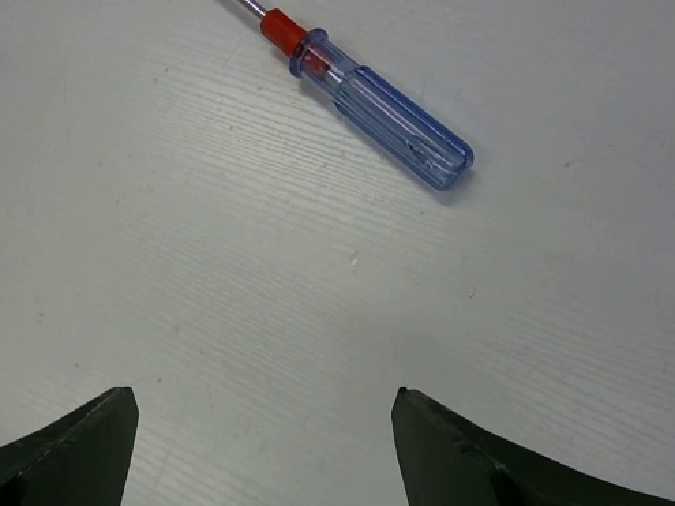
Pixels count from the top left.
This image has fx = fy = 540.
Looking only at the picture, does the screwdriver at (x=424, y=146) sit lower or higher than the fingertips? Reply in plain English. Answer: In the picture, the screwdriver at (x=424, y=146) appears higher than the fingertips.
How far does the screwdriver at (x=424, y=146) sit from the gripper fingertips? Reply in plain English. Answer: The screwdriver lies roughly 5.7 in from the fingertips.
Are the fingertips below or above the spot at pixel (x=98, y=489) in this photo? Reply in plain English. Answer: The fingertips appear above the spot at pixel (x=98, y=489) in the photo.
